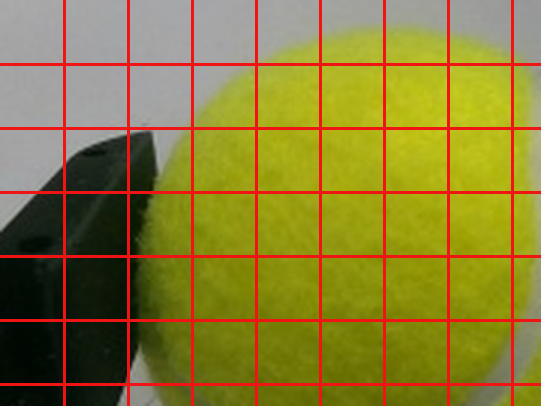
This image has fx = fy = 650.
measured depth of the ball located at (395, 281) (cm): 7.0
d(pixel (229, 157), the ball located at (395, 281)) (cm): 2.6
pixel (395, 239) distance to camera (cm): 7.0
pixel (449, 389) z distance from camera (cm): 6.9
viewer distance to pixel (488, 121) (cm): 7.5
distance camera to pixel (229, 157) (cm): 8.2
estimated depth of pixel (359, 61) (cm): 8.1
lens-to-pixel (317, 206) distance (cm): 7.3
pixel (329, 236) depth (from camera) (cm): 7.2
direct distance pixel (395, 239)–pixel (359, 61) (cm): 2.4
